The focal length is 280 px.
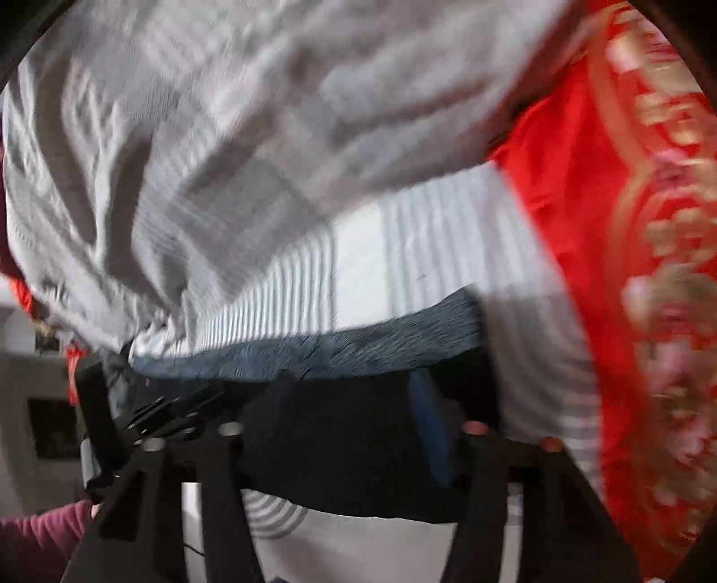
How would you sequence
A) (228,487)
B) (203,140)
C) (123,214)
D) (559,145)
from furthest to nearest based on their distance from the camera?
(123,214) → (203,140) → (559,145) → (228,487)

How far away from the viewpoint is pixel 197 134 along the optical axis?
172 mm

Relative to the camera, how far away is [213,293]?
0.32 m

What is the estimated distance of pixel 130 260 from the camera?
309 mm

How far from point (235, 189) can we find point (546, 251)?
0.853ft

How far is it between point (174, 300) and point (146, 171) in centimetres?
23.1

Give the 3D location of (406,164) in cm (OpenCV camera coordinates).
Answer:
(4.5, -12.0, 21.6)

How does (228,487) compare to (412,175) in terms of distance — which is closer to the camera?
(228,487)

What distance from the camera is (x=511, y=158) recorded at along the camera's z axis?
166 millimetres

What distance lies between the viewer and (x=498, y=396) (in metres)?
0.16

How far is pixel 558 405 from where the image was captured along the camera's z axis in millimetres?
135

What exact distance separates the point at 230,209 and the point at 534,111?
279 mm

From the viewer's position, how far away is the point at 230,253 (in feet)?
0.92

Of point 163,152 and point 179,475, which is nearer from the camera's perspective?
point 179,475

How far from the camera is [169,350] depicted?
1.536 feet

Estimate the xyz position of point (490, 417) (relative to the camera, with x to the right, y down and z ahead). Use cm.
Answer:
(8.8, 7.3, 15.2)

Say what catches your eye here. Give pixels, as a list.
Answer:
- pants (341, 431)
